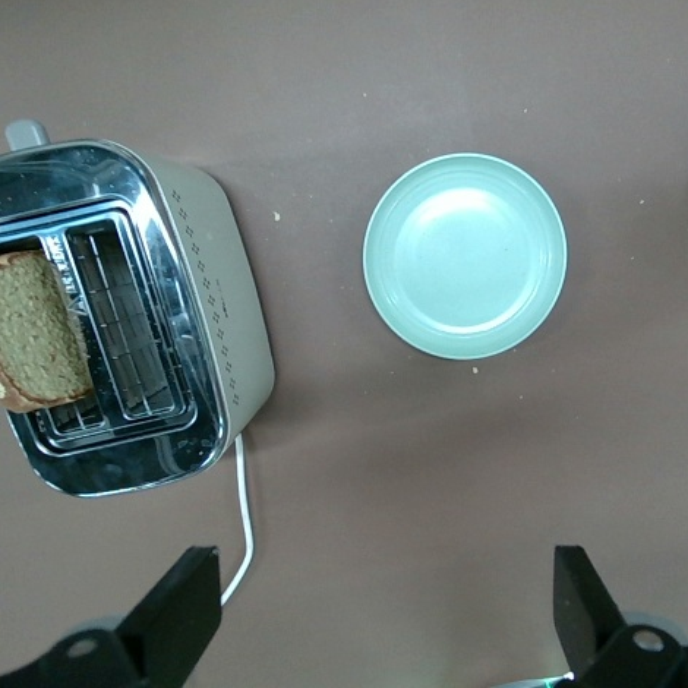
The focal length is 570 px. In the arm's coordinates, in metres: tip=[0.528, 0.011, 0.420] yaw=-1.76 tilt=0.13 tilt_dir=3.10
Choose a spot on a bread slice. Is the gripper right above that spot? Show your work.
Bread slice: at (18, 333)
Where the gripper would land: (407, 315)
Error right in the picture ≈ -0.251 m
Error up in the picture ≈ 0.029 m (as if seen from straight overhead; perspective puts the point's pixel below the landing spot)
Picture right, in the arm's axes = (cos(yaw), sin(yaw)) = (cos(-1.76), sin(-1.76)) = (-0.188, -0.982)
Picture up, in the arm's axes = (-sin(yaw), cos(yaw)) = (0.982, -0.188)
Move = error right × picture right + error up × picture up = -0.251 × (-0.188, -0.982) + 0.029 × (0.982, -0.188) = (0.076, 0.241) m
Target = tip + move = (0.528, 0.011) + (0.076, 0.241) = (0.604, 0.252) m
Distance to move = √(0.076² + 0.241²) = 0.253 m
Lined up (within 0.02 m)? 0.253 ≥ 0.02, so no
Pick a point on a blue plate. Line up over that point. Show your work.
Blue plate: at (464, 259)
Where the gripper would land: (407, 315)
Error right in the picture ≈ 0.059 m
Error up in the picture ≈ 0.053 m
Picture right, in the arm's axes = (cos(yaw), sin(yaw)) = (cos(-1.76), sin(-1.76)) = (-0.188, -0.982)
Picture up, in the arm's axes = (-sin(yaw), cos(yaw)) = (0.982, -0.188)
Move = error right × picture right + error up × picture up = 0.059 × (-0.188, -0.982) + 0.053 × (0.982, -0.188) = (0.041, -0.068) m
Target = tip + move = (0.528, 0.011) + (0.041, -0.068) = (0.569, -0.057) m
Distance to move = √(0.041² + (-0.068)²) = 0.079 m
Lined up to begin with (within 0.02 m)? 0.079 ≥ 0.02, so no
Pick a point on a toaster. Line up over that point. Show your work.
Toaster: at (135, 227)
Where the gripper would land: (407, 315)
Error right in the picture ≈ -0.180 m
Error up in the picture ≈ 0.094 m
Picture right, in the arm's axes = (cos(yaw), sin(yaw)) = (cos(-1.76), sin(-1.76)) = (-0.188, -0.982)
Picture up, in the arm's axes = (-sin(yaw), cos(yaw)) = (0.982, -0.188)
Move = error right × picture right + error up × picture up = -0.180 × (-0.188, -0.982) + 0.094 × (0.982, -0.188) = (0.126, 0.159) m
Target = tip + move = (0.528, 0.011) + (0.126, 0.159) = (0.654, 0.170) m
Distance to move = √(0.126² + 0.159²) = 0.203 m
Lined up to begin with (within 0.02 m)? 0.203 ≥ 0.02, so no
